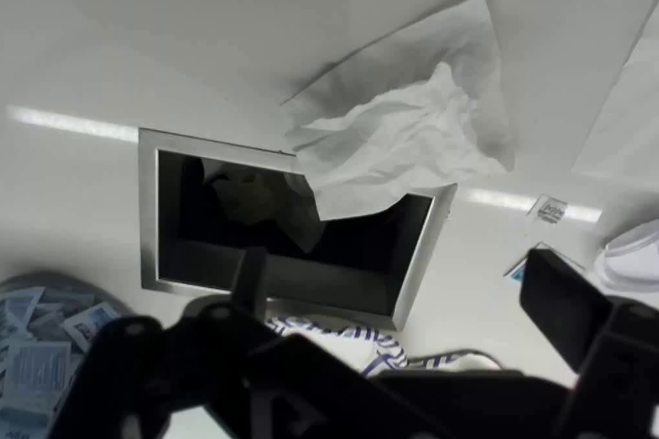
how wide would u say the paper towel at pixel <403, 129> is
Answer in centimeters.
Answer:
17.5
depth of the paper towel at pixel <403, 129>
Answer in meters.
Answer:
0.398
